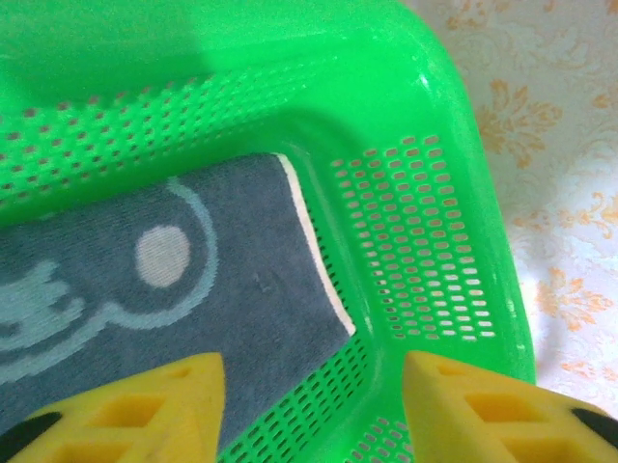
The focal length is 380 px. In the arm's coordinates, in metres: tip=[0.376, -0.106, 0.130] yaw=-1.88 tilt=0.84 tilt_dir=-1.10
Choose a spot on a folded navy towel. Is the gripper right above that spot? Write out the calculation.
Folded navy towel: pixel (146, 280)
Going straight down, the gripper lands at: (177, 322)
Error right in the picture ≈ -0.016 m
Error up in the picture ≈ 0.020 m
Picture right, in the arm's axes = (cos(yaw), sin(yaw)) = (cos(-1.88), sin(-1.88)) = (-0.304, -0.953)
Picture up, in the arm's axes = (-sin(yaw), cos(yaw)) = (0.953, -0.304)
Move = error right * picture right + error up * picture up = -0.016 * (-0.304, -0.953) + 0.020 * (0.953, -0.304) = (0.024, 0.009) m
Target = tip + move = (0.376, -0.106) + (0.024, 0.009) = (0.400, -0.097) m
Distance to move = sqrt(0.024^2 + 0.009^2) = 0.026 m
Lined up (within 0.02 m)? 0.026 >= 0.02, so no
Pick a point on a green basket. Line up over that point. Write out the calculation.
Green basket: pixel (425, 251)
Going straight down, the gripper lands at: (177, 322)
Error right in the picture ≈ 0.129 m
Error up in the picture ≈ 0.035 m
Picture right, in the arm's axes = (cos(yaw), sin(yaw)) = (cos(-1.88), sin(-1.88)) = (-0.304, -0.953)
Picture up, in the arm's axes = (-sin(yaw), cos(yaw)) = (0.953, -0.304)
Move = error right * picture right + error up * picture up = 0.129 * (-0.304, -0.953) + 0.035 * (0.953, -0.304) = (-0.006, -0.134) m
Target = tip + move = (0.376, -0.106) + (-0.006, -0.134) = (0.370, -0.240) m
Distance to move = sqrt((-0.006)^2 + (-0.134)^2) = 0.134 m
Lined up before the move (within 0.02 m)? 0.134 >= 0.02, so no
